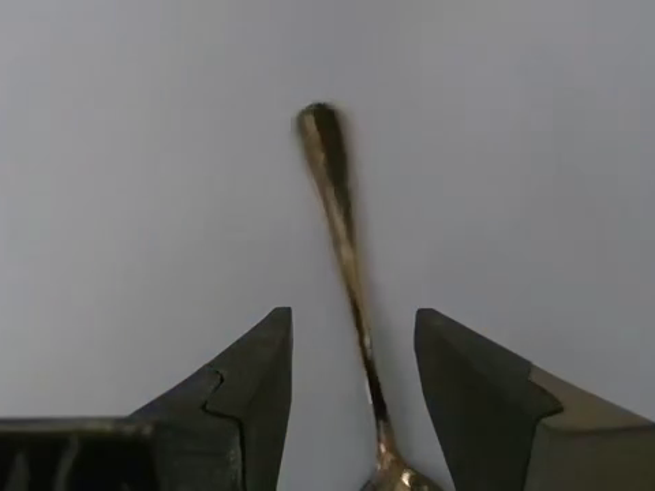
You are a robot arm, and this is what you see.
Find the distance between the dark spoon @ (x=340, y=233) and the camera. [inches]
That's 5.6 in.
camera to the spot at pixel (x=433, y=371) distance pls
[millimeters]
Depth: 93 mm.
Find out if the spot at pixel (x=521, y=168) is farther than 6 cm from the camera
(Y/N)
Y
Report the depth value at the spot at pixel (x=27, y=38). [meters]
Its depth is about 0.153 m.
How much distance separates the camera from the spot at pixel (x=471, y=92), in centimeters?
It's roughly 15.0 cm from the lens.
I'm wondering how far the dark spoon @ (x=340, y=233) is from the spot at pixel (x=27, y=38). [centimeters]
Looks like 13.1 cm.
